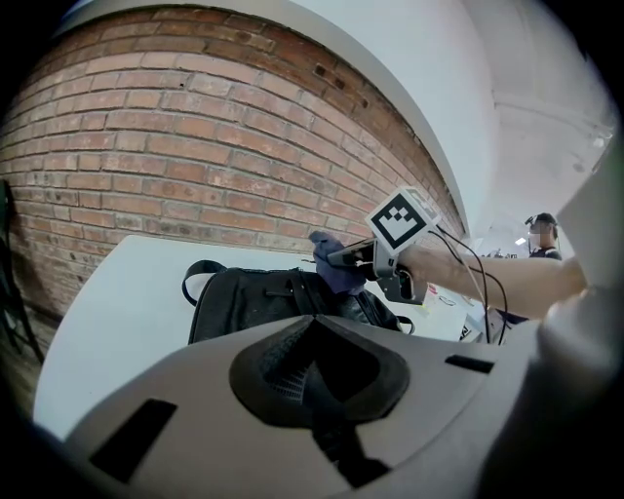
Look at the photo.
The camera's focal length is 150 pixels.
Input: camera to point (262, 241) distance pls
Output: approximately 50.4 centimetres
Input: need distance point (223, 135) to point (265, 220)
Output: approximately 28.1 centimetres
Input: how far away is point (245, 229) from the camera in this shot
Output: approximately 45.6 centimetres
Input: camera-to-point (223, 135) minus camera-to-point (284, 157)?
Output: approximately -9.7 centimetres
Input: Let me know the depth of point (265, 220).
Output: approximately 47.2 centimetres
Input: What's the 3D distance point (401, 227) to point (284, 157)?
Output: approximately 38.7 centimetres
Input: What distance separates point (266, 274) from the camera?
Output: approximately 24.5 centimetres
